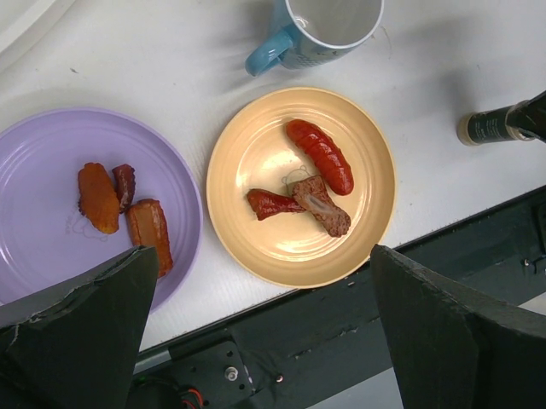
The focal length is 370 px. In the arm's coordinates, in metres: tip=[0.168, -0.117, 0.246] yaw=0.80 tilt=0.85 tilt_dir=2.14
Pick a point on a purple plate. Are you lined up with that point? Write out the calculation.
Purple plate: pixel (31, 244)
Where the gripper would land, going straight down: (211, 217)
Error right in the picture ≈ -0.159 m
Error up in the picture ≈ -0.025 m
Picture right, in the arm's axes = (cos(yaw), sin(yaw)) = (cos(0.80), sin(0.80)) = (0.697, 0.717)
Picture up, in the arm's axes = (-sin(yaw), cos(yaw)) = (-0.717, 0.697)
Move = error right * picture right + error up * picture up = -0.159 * (0.697, 0.717) + (-0.025) * (-0.717, 0.697) = (-0.093, -0.131) m
Goal = tip + move = (0.168, -0.117) + (-0.093, -0.131) = (0.075, -0.248) m
Length of the move = sqrt((-0.093)^2 + (-0.131)^2) = 0.161 m
Lined up (within 0.02 m)? 0.161 >= 0.02, so no
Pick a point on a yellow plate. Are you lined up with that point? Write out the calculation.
Yellow plate: pixel (284, 249)
Where the gripper would land, going straight down: (211, 217)
Error right in the picture ≈ 0.079 m
Error up in the picture ≈ -0.037 m
Picture right, in the arm's axes = (cos(yaw), sin(yaw)) = (cos(0.80), sin(0.80)) = (0.697, 0.717)
Picture up, in the arm's axes = (-sin(yaw), cos(yaw)) = (-0.717, 0.697)
Move = error right * picture right + error up * picture up = 0.079 * (0.697, 0.717) + (-0.037) * (-0.717, 0.697) = (0.082, 0.031) m
Goal = tip + move = (0.168, -0.117) + (0.082, 0.031) = (0.250, -0.086) m
Length of the move = sqrt(0.082^2 + 0.031^2) = 0.088 m
Lined up (within 0.02 m)? 0.088 >= 0.02, so no
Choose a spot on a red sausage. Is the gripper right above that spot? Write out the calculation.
Red sausage: pixel (304, 134)
Where the gripper would land, going straight down: (211, 217)
Error right in the picture ≈ 0.092 m
Error up in the picture ≈ 0.081 m
Picture right, in the arm's axes = (cos(yaw), sin(yaw)) = (cos(0.80), sin(0.80)) = (0.697, 0.717)
Picture up, in the arm's axes = (-sin(yaw), cos(yaw)) = (-0.717, 0.697)
Move = error right * picture right + error up * picture up = 0.092 * (0.697, 0.717) + 0.081 * (-0.717, 0.697) = (0.006, 0.122) m
Goal = tip + move = (0.168, -0.117) + (0.006, 0.122) = (0.174, 0.005) m
Length of the move = sqrt(0.006^2 + 0.122^2) = 0.122 m
Lined up (within 0.02 m)? 0.122 >= 0.02, so no
